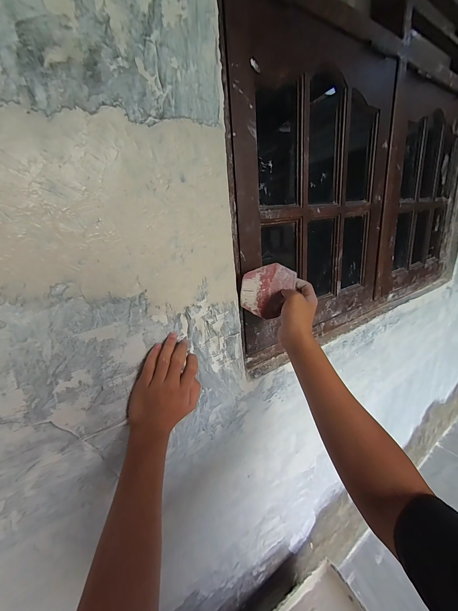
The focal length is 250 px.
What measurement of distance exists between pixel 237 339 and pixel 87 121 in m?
0.364

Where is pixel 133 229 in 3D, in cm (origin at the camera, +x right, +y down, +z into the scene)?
(-12.3, -9.7, 32.2)

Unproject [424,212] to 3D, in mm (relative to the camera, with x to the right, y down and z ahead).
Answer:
(665, -316, 849)

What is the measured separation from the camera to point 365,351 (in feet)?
2.468

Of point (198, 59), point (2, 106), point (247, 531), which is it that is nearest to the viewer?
point (2, 106)

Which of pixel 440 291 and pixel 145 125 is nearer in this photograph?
pixel 145 125

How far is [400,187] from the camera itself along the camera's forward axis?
0.737 m

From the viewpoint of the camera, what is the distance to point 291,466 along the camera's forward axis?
0.669m

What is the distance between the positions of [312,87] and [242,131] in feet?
0.696

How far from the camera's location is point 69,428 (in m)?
0.328

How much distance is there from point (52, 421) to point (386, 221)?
2.860ft

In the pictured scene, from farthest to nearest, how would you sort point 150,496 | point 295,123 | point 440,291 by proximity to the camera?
1. point 440,291
2. point 295,123
3. point 150,496

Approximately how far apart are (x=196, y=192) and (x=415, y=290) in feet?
3.059

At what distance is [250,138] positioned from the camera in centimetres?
42.3

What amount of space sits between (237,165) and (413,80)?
592 mm

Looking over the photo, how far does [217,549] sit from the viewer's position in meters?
0.571

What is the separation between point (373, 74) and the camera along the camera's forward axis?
55.0 centimetres

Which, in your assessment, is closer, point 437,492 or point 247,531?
point 247,531

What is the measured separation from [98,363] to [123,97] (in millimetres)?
321

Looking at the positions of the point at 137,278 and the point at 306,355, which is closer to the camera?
the point at 137,278

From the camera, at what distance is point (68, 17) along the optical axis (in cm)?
24.3

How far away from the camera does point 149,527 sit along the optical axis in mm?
264

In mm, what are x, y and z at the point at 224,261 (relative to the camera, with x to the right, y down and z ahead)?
(-8, -72, 410)
